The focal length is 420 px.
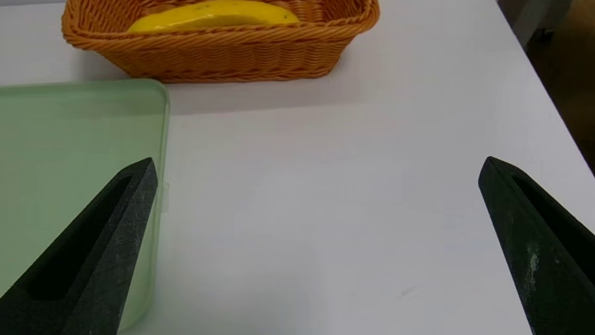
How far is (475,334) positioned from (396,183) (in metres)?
0.142

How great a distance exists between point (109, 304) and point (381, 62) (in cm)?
45.5

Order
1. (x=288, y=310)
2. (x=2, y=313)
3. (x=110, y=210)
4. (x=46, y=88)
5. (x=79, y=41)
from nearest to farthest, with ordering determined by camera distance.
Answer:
(x=2, y=313) → (x=110, y=210) → (x=288, y=310) → (x=79, y=41) → (x=46, y=88)

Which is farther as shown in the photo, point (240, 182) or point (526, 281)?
point (240, 182)

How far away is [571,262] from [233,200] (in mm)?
320

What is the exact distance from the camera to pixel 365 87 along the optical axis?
46.9 centimetres

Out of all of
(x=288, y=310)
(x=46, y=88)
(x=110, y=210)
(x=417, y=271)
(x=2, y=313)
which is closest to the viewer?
(x=2, y=313)

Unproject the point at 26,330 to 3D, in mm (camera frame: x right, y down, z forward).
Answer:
(-43, 26, 63)

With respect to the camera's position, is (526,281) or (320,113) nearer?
(526,281)

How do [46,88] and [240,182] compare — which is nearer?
[240,182]

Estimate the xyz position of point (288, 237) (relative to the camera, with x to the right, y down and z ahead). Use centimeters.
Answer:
(-0.9, 6.0, 36.1)

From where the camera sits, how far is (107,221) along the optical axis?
9.1cm

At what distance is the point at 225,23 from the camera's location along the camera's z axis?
0.458 m

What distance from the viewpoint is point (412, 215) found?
1.240 feet

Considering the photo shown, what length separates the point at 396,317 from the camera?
324mm

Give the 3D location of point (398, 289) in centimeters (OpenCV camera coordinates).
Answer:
(8.0, 9.8, 33.7)

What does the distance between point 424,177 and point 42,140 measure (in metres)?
0.374

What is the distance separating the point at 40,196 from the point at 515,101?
48.4 centimetres

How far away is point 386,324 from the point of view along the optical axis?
0.321 m

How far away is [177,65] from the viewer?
1.419 ft

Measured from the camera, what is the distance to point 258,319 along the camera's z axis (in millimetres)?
320

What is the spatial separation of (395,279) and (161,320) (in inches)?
7.39

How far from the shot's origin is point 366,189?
39.2 centimetres
